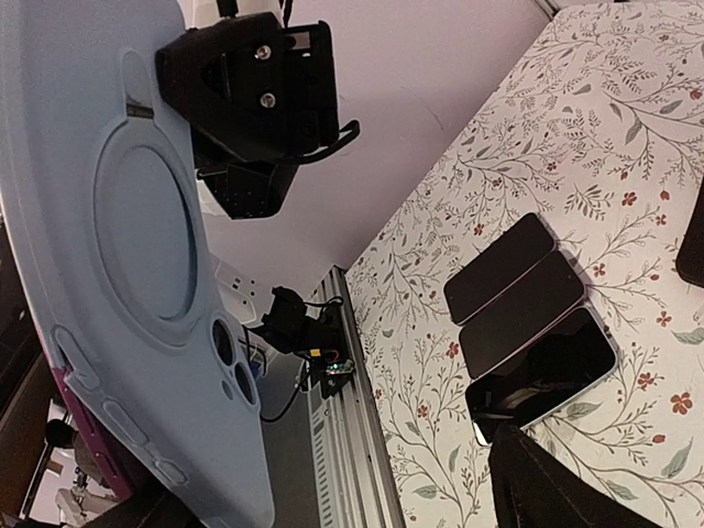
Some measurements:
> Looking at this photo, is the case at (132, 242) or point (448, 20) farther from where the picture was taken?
Point (448, 20).
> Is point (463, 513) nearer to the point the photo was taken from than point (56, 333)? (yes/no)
No.
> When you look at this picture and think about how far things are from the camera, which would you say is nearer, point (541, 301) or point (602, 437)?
Point (602, 437).
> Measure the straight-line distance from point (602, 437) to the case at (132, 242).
30.8 cm.
